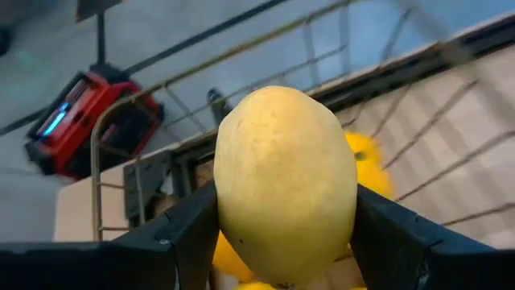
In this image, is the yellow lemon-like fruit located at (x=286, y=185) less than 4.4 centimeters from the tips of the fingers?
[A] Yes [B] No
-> A
